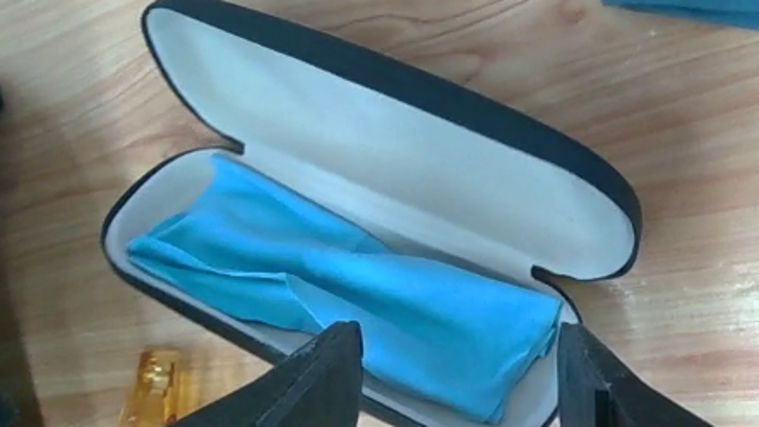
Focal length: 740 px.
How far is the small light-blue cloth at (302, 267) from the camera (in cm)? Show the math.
True span ≈ 12.0 cm
Opposite edges: (178, 214), (530, 366)
Apparent span = √((530 - 178)² + (366 - 214)²) = 383 px
Distance from the camera = focal length · true span / apparent span = 740 · 12.0 / 383 = 23.2 cm
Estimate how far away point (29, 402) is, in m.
0.320
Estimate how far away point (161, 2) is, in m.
0.207
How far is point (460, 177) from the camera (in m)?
0.219
